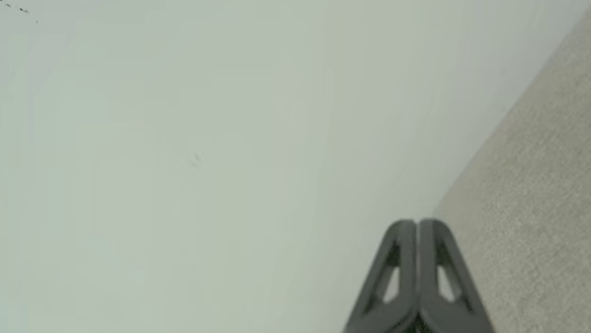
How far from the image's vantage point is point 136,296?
2.958 ft

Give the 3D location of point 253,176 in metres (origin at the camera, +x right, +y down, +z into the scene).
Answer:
(-0.055, 0.013, 0.739)

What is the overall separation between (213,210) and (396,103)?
0.314 meters

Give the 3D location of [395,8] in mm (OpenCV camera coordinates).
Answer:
(113, -179, 589)

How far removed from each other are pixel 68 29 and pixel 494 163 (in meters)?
0.543

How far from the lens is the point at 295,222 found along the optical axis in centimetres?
76.3

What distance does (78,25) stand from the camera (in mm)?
688

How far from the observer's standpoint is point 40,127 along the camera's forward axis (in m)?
0.773

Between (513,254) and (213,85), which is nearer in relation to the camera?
(513,254)

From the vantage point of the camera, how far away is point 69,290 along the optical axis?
0.922m

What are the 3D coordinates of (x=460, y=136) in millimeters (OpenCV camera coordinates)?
(209, -40, 642)

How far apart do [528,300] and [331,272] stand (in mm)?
553

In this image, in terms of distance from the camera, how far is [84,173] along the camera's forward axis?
0.797m

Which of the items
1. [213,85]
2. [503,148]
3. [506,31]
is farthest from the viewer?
[213,85]

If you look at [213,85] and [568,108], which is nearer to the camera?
[568,108]

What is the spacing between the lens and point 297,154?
27.84 inches

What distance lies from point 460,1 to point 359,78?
0.148 meters

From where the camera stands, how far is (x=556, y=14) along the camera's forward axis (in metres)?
0.548

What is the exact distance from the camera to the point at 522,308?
0.254 metres

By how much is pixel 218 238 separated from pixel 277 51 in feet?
1.004

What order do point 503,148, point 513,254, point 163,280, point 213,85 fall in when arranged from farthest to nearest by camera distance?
point 163,280 → point 213,85 → point 503,148 → point 513,254

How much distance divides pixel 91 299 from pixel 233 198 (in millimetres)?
343
